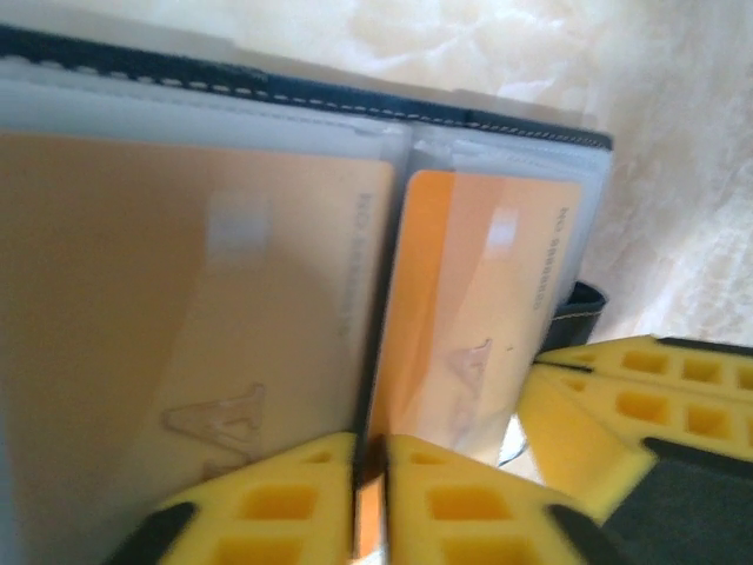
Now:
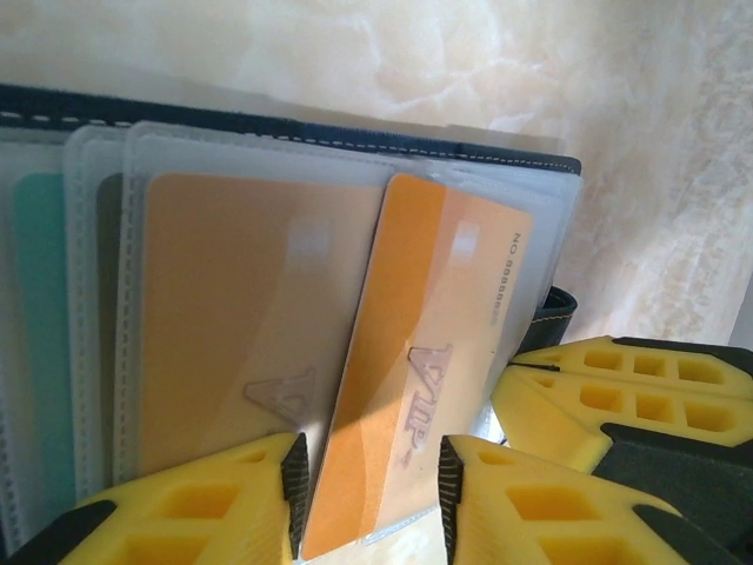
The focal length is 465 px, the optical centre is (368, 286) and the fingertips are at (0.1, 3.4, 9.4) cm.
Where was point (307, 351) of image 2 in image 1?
[247, 362]
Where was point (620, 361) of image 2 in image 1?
[666, 365]
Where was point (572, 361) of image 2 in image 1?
[607, 363]
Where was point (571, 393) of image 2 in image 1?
[606, 399]
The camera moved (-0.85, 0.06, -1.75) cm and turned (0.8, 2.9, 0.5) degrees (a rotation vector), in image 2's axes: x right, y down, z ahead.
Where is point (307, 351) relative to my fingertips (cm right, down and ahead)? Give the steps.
Match in image 1: (247, 362)
Lens distortion: small
Without the rotation = (247, 362) rotated by (-0.8, -2.9, -0.5) degrees = (222, 371)
Disparity in x = 222 - 307 = -85 px
Pixels from centre = 222 - 368 = -146 px
Depth = (focal length * move right - pixels from centre * move ahead) / disparity = (465 * (-0.85) - (-146) * (-1.75)) / (-85) = (-395.25 - 255.5) / (-85) = -650.75 / (-85) = 7.7 cm
Right of the camera = (x - centre x) * depth / focal length = (307 - 368) * 7.7 / 465 = -1.0 cm
Down from the camera = (y - centre y) * depth / focal length = (351 - 286) * 7.7 / 465 = 1.1 cm
Offset = (right, down, depth) - fingertips = (-1.0, 1.1, 7.7) - (0.1, 3.4, 9.4) = (-1.1, -2.3, -1.7) cm
Between the fingers? no
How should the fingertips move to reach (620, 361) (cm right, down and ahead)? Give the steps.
Match in image 1: (666, 365)
Lens distortion: too large to triangulate
Depth: about 13.6 cm
Right of the camera = (x - centre x) * depth / focal length = (620 - 368) * 13.6 / 465 = 7.4 cm
Down from the camera = (y - centre y) * depth / focal length = (361 - 286) * 13.6 / 465 = 2.2 cm
Offset = (right, down, depth) - fingertips = (7.4, 2.2, 13.6) - (0.1, 3.4, 9.4) = (7.3, -1.2, 4.2) cm
Between the fingers? no
